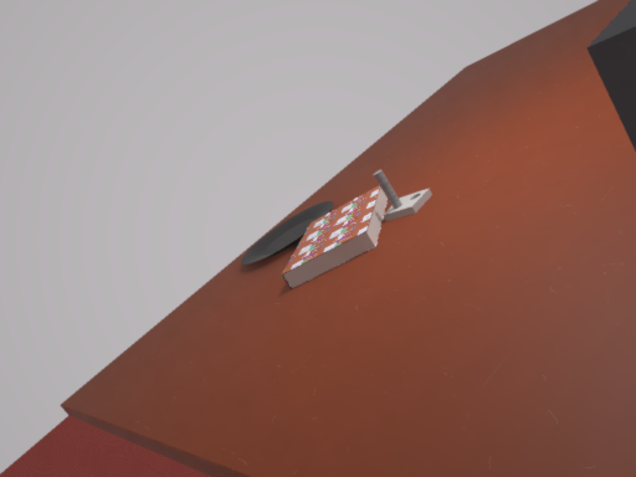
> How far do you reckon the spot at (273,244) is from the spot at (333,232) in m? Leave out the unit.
0.342
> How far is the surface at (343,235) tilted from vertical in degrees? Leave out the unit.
89
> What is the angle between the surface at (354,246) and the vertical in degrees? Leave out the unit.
1
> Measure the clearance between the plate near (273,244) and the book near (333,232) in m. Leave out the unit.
0.015
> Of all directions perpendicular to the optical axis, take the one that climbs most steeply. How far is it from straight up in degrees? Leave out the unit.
13
